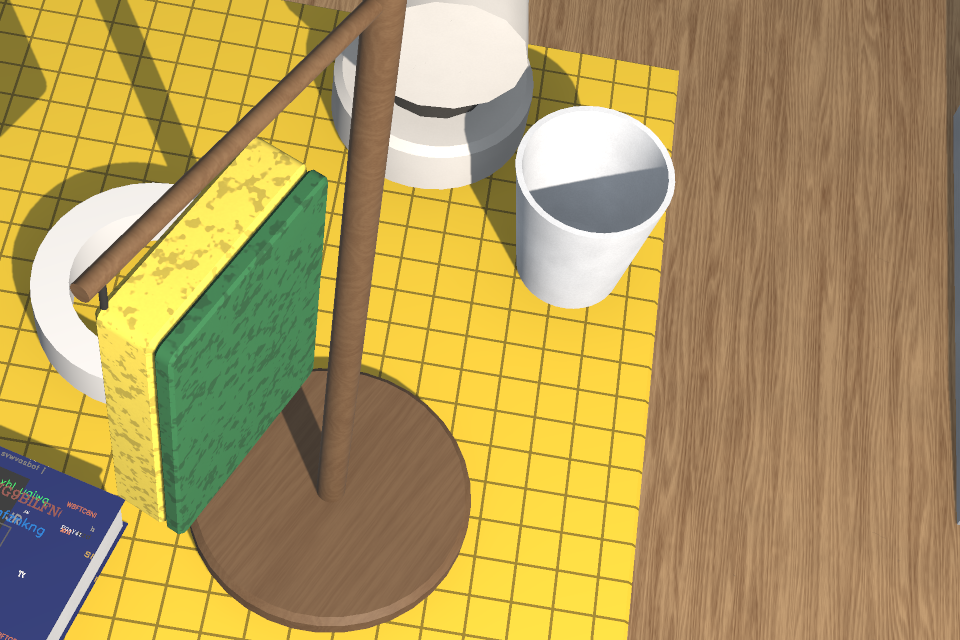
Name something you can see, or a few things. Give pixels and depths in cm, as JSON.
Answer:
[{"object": "sponge", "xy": [213, 332], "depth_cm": 47.7}]

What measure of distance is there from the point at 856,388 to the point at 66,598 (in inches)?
52.69

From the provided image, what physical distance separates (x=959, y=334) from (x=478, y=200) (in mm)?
1202

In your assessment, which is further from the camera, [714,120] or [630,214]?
[714,120]

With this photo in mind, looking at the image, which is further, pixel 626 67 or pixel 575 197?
pixel 626 67

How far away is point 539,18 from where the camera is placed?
217.4 centimetres

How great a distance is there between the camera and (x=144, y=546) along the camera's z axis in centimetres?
80.1

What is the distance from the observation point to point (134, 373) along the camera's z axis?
477 millimetres

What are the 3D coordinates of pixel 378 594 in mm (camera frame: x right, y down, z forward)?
(-44, 119, 787)

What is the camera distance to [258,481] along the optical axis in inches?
31.80

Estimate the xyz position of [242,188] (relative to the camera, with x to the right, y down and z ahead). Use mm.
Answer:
(-64, -35, 489)

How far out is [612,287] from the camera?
2.903 ft

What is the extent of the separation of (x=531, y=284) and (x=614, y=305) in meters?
0.043

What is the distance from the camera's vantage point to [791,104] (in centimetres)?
215.3

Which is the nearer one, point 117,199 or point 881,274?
point 117,199

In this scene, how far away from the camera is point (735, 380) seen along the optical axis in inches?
76.80

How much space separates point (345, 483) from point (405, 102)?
0.202 m

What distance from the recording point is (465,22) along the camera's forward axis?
2.669 feet
